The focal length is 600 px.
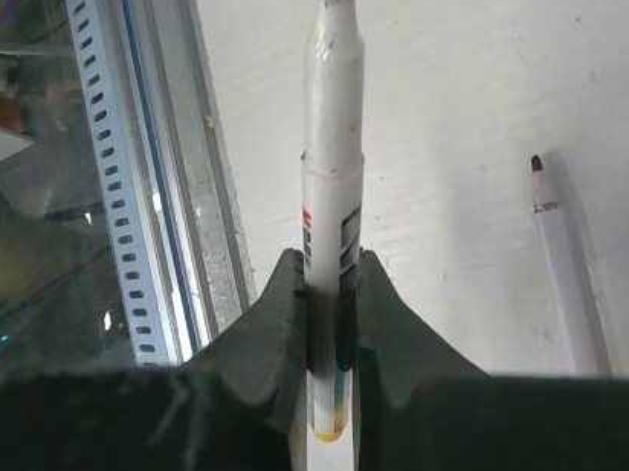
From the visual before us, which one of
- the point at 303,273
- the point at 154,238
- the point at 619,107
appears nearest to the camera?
the point at 303,273

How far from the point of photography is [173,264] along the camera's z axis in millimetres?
327

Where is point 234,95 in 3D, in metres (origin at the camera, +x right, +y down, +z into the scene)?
(-0.037, -0.064, 0.270)

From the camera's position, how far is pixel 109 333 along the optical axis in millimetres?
401

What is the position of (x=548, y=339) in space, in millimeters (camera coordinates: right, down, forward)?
(75, 33, 190)

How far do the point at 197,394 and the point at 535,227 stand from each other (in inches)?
6.48

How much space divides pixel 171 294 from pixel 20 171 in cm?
21.3

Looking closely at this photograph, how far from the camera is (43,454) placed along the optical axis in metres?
0.033

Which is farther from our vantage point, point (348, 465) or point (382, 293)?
point (348, 465)

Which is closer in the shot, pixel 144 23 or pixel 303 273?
pixel 303 273

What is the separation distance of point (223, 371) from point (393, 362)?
0.023 m

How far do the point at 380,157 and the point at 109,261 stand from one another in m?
0.230

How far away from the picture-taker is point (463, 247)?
205mm

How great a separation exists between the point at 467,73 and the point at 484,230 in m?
0.053

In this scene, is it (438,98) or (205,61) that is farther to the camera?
(205,61)

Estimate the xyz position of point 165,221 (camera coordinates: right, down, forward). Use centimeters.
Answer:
(-8.0, -0.8, 32.5)

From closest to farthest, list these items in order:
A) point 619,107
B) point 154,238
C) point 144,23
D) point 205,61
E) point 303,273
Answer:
point 303,273 < point 619,107 < point 205,61 < point 144,23 < point 154,238

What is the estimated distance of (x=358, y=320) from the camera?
98 mm

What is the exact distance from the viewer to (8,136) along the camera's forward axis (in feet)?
1.551

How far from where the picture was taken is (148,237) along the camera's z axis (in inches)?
13.41

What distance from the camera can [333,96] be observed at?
3.71 inches

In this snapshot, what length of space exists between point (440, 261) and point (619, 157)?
0.232 ft

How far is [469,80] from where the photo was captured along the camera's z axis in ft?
0.630
